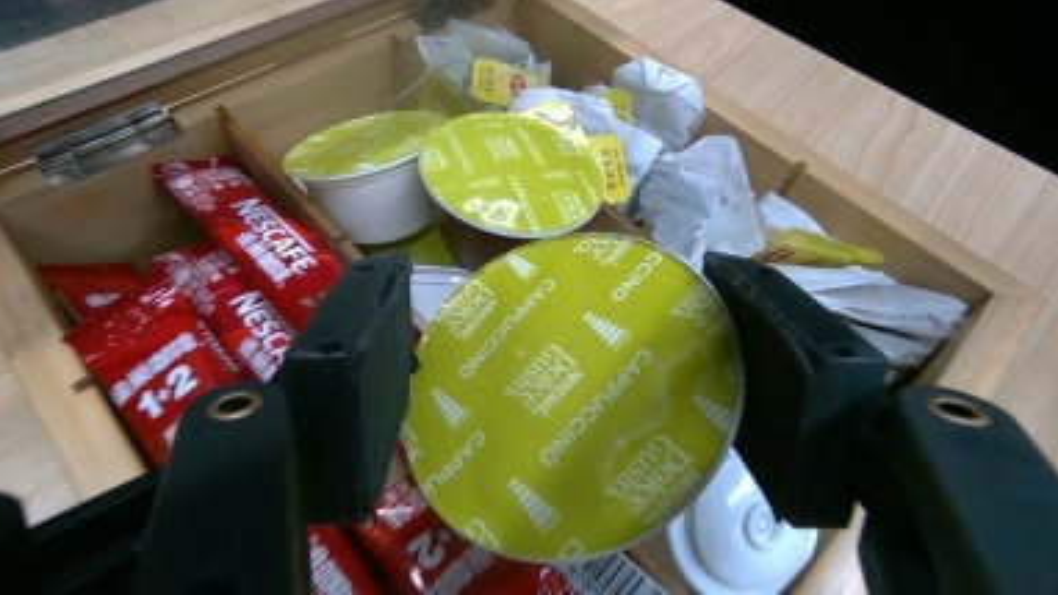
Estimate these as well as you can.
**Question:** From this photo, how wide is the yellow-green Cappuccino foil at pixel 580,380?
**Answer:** Best guess: 4 cm.

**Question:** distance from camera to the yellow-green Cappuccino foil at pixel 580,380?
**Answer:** I'd say 8 cm.

